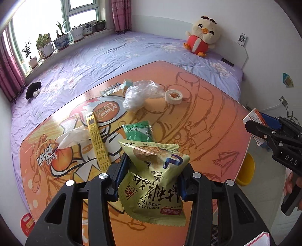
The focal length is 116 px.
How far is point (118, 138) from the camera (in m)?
0.191
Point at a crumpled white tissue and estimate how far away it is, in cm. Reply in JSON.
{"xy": [72, 137], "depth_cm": 16.5}
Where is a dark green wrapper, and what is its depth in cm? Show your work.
Pixel: (138, 131)
Edge pixels: (125, 136), (151, 131)
Span in the image = √((151 - 125)² + (136 - 131)²) = 26 px
True span ≈ 4.3 cm
Depth = focal length · true span / span in the image = 116 · 4.3 / 26 = 19.2 cm
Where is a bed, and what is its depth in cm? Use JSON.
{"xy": [113, 52], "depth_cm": 100.2}
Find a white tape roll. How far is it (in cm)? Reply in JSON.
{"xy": [173, 95], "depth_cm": 24.8}
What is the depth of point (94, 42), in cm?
121.6
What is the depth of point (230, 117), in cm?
22.5
